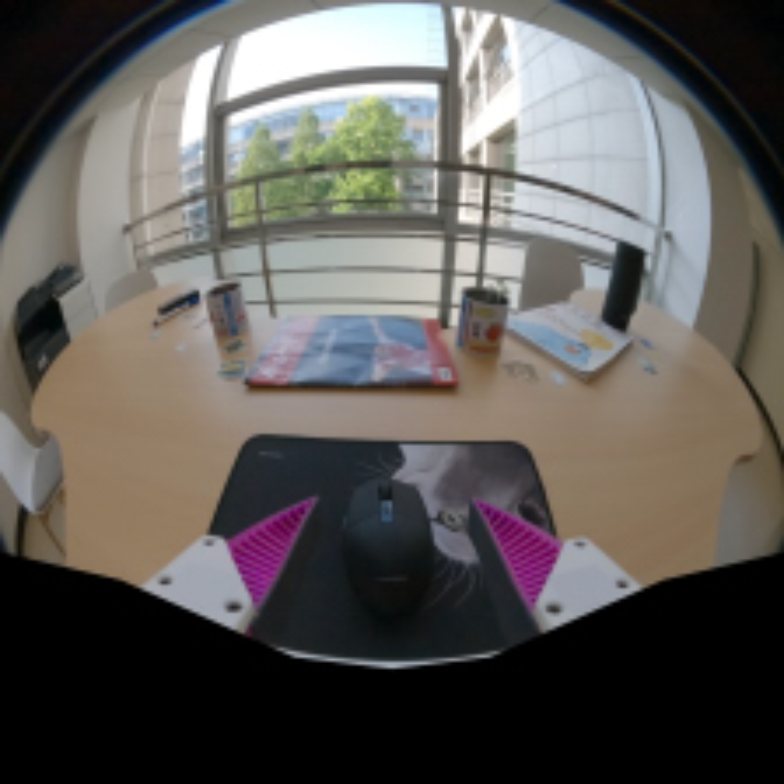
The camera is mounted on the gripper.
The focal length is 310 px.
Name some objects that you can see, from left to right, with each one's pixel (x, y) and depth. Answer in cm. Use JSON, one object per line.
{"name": "printed mug", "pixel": [225, 306], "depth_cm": 46.1}
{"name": "black computer mouse", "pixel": [386, 526], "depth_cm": 18.5}
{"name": "black mouse pad", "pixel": [474, 607], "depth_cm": 17.2}
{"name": "printed mug", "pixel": [481, 316], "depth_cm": 40.4}
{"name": "white chair", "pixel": [554, 274], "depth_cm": 115.5}
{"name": "white book", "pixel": [565, 330], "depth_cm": 50.1}
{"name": "black cylinder", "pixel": [628, 260], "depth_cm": 47.1}

